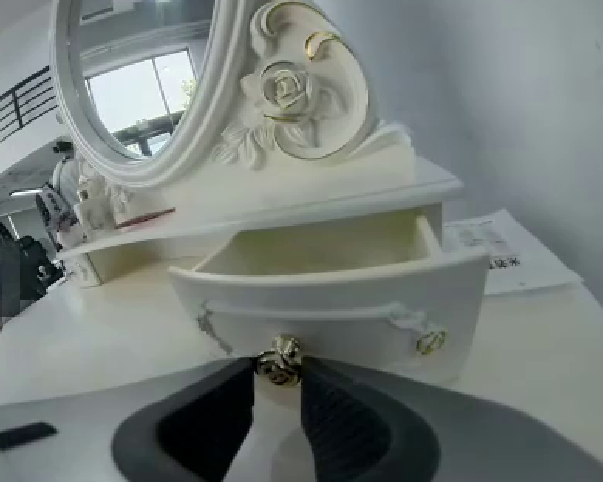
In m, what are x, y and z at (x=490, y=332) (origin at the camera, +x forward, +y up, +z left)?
(0.119, -0.055, -0.118)

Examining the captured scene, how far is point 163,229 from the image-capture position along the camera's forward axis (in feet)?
0.758

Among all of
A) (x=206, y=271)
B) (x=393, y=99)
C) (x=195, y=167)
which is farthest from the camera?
(x=393, y=99)

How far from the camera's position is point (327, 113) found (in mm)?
233

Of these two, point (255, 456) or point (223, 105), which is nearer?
point (255, 456)

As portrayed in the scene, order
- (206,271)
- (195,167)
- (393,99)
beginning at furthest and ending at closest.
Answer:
(393,99) → (195,167) → (206,271)

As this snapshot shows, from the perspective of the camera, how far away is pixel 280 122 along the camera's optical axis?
0.242m

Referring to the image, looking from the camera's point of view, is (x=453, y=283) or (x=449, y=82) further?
(x=449, y=82)

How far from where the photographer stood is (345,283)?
9.8cm

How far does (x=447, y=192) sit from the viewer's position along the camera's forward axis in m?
0.119

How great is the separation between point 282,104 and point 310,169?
0.075m

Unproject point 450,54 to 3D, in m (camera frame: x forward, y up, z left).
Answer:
(0.310, 0.321, -0.265)

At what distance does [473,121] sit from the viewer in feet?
1.099

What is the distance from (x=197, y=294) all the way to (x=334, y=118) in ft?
0.715

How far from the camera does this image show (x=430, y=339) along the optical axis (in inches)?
3.82

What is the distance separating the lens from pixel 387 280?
93 millimetres

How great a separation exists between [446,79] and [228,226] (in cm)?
45.9

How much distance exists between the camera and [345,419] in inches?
2.64

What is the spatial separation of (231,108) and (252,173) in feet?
0.282

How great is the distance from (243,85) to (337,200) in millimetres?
211

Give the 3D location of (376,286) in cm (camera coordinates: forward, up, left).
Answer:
(9.5, -1.9, -3.1)

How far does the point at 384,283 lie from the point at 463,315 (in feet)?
0.140

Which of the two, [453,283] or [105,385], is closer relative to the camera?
[453,283]
